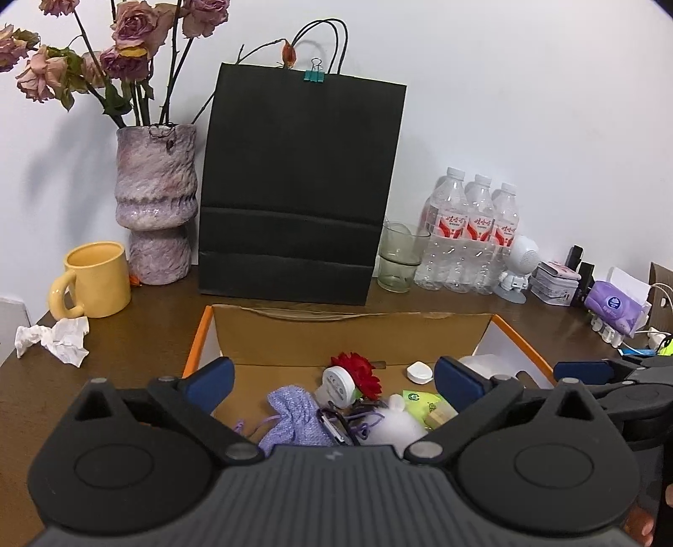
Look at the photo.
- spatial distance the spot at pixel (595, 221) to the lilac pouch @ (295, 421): 88.1 cm
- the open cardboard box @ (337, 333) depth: 32.0 cm
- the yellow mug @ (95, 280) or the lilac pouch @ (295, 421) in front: The lilac pouch
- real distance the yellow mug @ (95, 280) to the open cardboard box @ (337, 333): 30.9 cm
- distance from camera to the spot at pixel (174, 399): 7.8 cm
